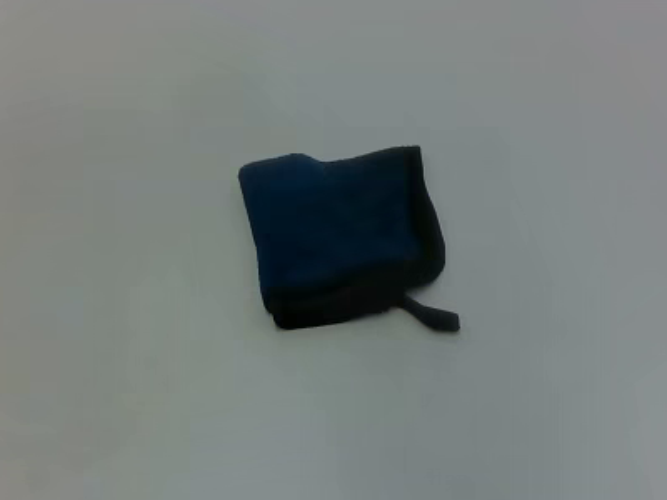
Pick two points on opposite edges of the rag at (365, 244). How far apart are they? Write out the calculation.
Actual size: about 10.6 cm
Endpoints: (258, 265), (440, 230)
Size in the image = sqrt((440 - 258)^2 + (265 - 230)^2) = 185 px
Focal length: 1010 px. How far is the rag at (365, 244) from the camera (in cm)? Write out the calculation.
Distance from the camera = focal length * actual size / size in the image = 1010 * 10.6 / 185 = 57.9 cm
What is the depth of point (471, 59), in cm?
66.8
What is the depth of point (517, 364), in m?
0.545
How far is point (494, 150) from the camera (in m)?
0.625
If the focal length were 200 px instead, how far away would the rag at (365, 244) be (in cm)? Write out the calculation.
Distance from the camera = focal length * actual size / size in the image = 200 * 10.6 / 185 = 11.5 cm
